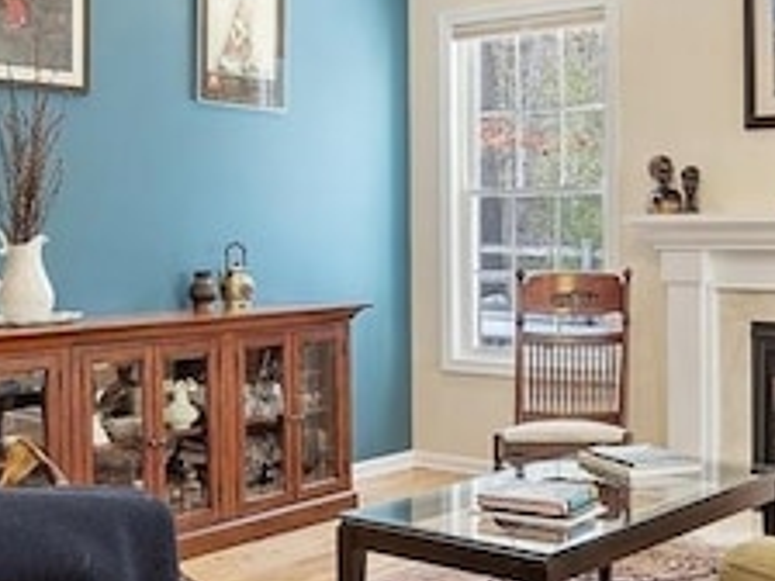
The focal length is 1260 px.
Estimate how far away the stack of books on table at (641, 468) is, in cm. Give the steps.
Opposite edges: (579, 463), (705, 463)
Real size ≈ 35.6 cm
Size in pixels = 705 - 579 = 126 px
Depth = focal length · real size / size in pixels = 1260 · 35.6 / 126 = 356.0 cm
